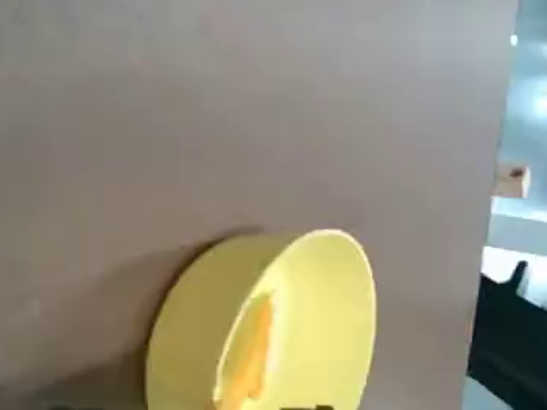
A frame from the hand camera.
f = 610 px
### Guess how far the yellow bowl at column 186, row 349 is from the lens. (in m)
~0.207 m

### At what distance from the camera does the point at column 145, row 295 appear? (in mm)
~222 mm

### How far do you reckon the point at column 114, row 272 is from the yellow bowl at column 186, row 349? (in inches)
~1.5 in

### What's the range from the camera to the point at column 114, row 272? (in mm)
~208 mm

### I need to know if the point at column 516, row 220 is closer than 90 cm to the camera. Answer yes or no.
no

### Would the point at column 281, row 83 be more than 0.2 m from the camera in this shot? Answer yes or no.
yes

